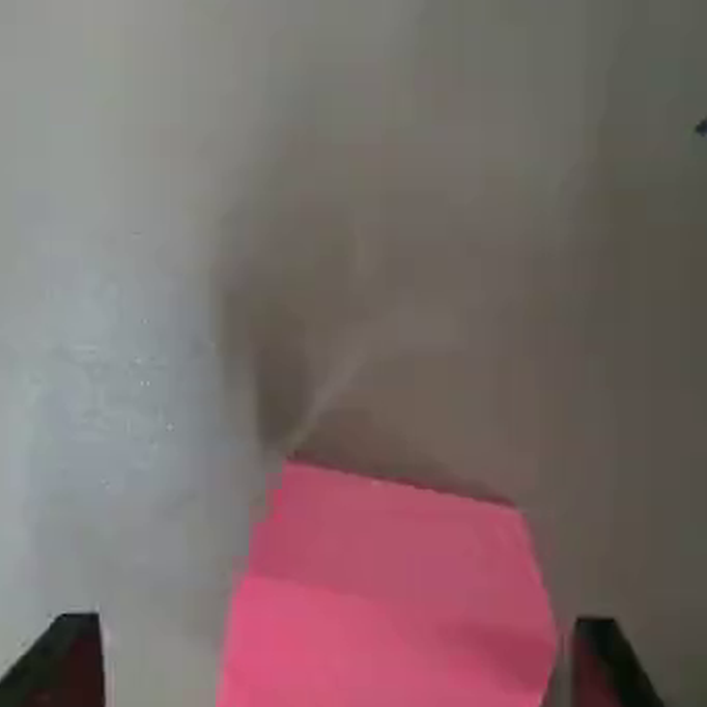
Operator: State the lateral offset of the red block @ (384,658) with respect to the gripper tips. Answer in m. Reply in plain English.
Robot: From here, 0.008 m to the right.
